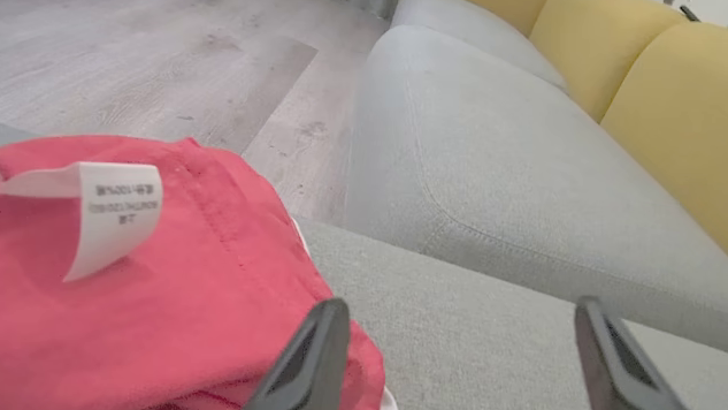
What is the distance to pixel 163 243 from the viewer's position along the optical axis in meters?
0.189

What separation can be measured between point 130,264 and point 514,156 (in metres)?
0.645

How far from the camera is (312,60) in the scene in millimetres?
2169

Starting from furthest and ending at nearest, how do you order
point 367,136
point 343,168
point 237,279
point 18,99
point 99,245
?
point 343,168, point 18,99, point 367,136, point 237,279, point 99,245

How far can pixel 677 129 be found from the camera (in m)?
1.184

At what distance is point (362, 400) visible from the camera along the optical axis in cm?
19.6

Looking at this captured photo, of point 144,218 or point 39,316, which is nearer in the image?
point 39,316

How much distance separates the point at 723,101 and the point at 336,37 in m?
1.862

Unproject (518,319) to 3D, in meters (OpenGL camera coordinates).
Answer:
(0.105, -0.078, -0.370)

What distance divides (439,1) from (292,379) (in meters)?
2.344

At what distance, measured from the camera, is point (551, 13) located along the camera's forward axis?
95.89 inches

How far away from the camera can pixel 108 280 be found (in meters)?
0.166

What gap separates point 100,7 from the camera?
1.815 meters

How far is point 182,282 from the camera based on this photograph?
17.7 cm

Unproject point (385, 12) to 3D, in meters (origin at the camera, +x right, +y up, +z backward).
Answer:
(0.144, 1.143, -3.526)

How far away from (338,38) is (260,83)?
0.977 metres

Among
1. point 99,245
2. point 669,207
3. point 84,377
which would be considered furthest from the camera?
point 669,207

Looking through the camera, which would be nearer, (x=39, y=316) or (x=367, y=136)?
(x=39, y=316)

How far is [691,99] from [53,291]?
1.326 meters

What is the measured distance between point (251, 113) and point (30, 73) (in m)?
0.464

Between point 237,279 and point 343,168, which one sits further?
point 343,168

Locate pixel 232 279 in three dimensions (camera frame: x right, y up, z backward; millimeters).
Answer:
(-41, -24, -187)

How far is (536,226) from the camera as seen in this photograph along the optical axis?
24.21 inches
